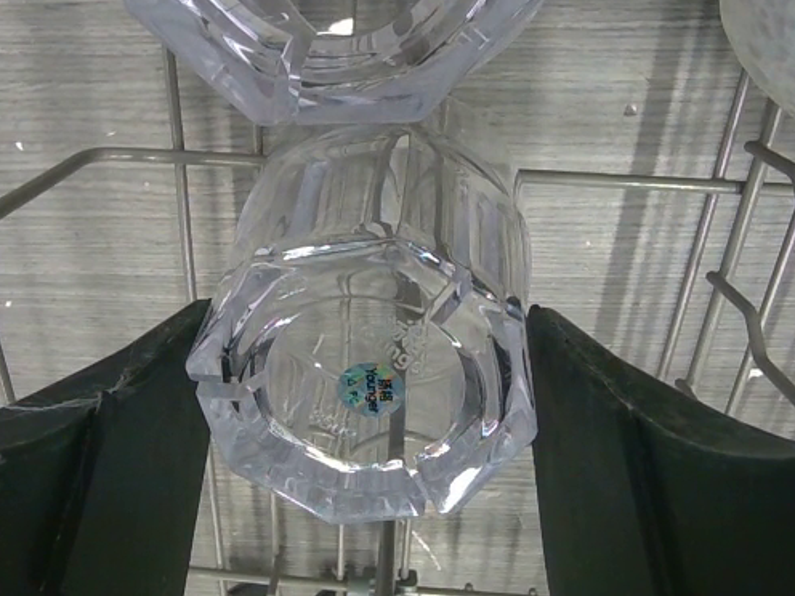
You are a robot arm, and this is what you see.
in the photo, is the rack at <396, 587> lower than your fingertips Yes.
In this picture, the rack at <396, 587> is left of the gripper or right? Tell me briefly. The answer is right.
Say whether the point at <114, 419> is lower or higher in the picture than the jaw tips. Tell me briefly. In the picture, the point at <114, 419> appears lower than the jaw tips.
